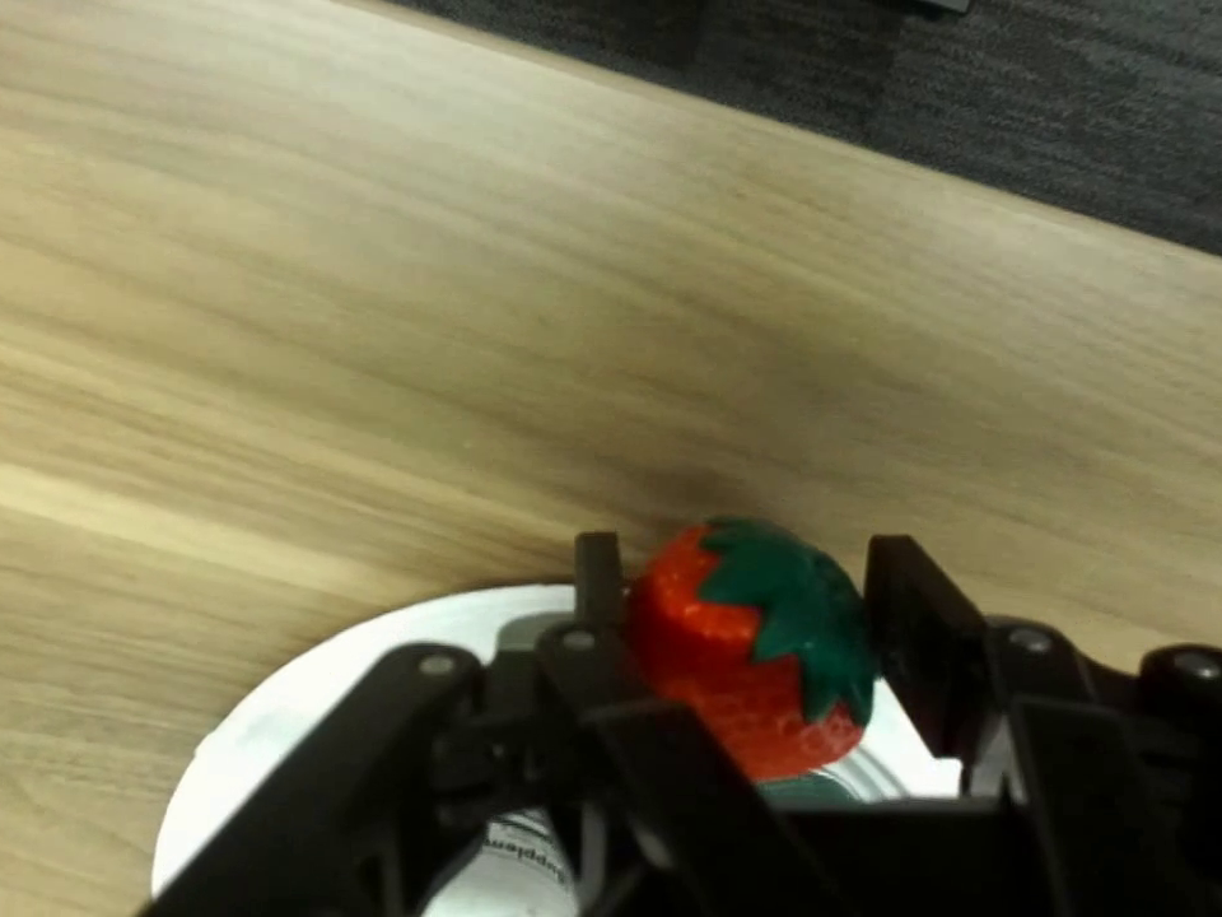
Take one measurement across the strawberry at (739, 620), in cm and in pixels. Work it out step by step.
True size: about 4.4 cm
Edges: (662, 549), (862, 734)
Size in pixels = sqrt((862 - 662)^2 + (734 - 549)^2) = 272 px
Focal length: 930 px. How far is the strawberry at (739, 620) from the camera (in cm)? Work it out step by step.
Depth = focal length * true size / size in pixels = 930 * 4.4 / 272 = 15.0 cm
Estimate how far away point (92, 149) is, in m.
0.193
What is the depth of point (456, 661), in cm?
11.8
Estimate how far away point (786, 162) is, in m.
0.190
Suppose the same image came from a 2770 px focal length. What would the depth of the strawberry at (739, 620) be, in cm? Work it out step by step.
Depth = focal length * true size / size in pixels = 2770 * 4.4 / 272 = 44.8 cm
